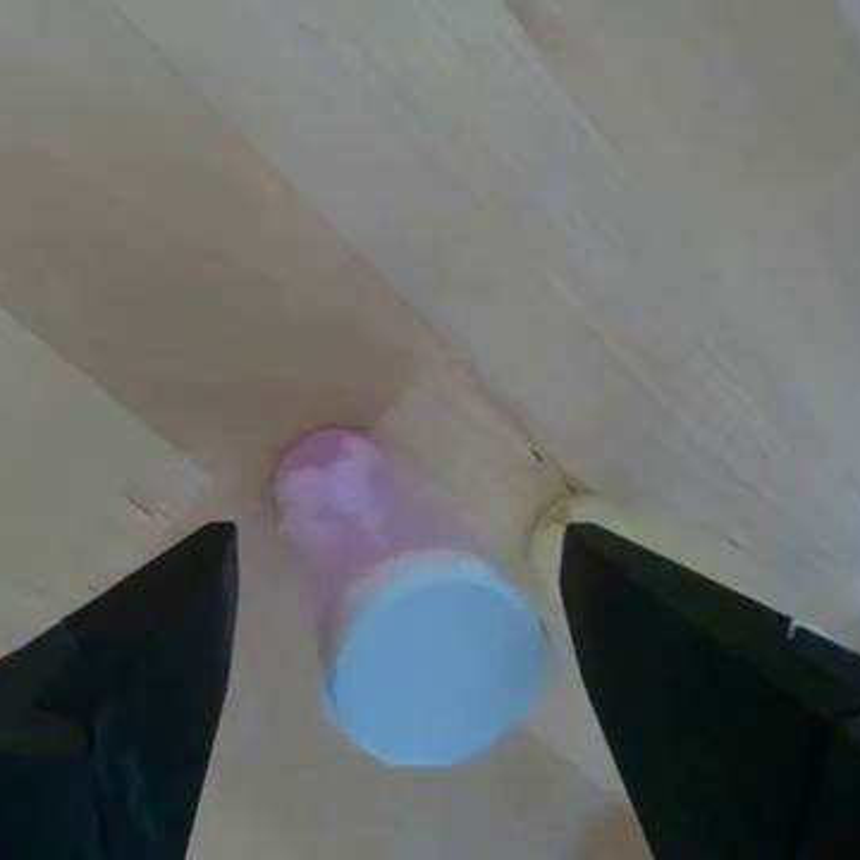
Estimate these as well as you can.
camera to the pink bottle distance pls -> Looks like 8.8 cm.
What lateral offset separates the pink bottle from the gripper's fingertips? -> 0.1 cm right, more or less.
